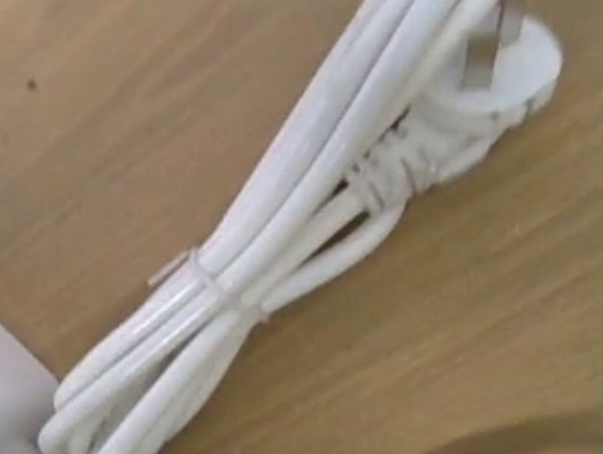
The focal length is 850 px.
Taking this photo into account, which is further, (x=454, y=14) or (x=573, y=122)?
(x=573, y=122)

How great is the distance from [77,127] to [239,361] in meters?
0.104

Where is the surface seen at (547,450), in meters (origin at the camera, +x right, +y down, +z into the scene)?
(0.057, 0.052, 0.205)

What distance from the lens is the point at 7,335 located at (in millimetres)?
278

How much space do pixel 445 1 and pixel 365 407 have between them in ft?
0.337

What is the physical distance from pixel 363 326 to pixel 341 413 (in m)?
0.024

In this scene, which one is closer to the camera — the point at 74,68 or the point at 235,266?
the point at 235,266

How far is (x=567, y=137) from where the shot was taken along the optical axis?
0.716 feet

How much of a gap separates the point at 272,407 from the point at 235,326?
0.110 feet

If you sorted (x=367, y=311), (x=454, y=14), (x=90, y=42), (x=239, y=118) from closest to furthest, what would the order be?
(x=454, y=14), (x=367, y=311), (x=239, y=118), (x=90, y=42)

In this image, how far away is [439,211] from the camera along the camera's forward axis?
0.228 meters

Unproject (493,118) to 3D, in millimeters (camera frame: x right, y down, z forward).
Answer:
(42, -24, 198)

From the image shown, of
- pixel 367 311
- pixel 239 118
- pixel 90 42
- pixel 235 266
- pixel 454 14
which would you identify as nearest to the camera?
pixel 454 14

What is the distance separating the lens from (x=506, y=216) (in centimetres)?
22.0

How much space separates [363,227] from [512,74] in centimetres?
5.2

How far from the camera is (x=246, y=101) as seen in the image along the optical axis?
10.23 inches

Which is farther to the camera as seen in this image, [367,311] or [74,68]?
[74,68]

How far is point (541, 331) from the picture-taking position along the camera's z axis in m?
0.211

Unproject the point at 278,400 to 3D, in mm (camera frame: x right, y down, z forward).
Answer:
(-7, 48, 236)

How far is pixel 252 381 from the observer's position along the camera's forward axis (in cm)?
24.1

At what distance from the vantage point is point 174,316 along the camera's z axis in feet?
0.707

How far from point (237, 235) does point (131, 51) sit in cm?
10.3

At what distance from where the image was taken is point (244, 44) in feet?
0.867
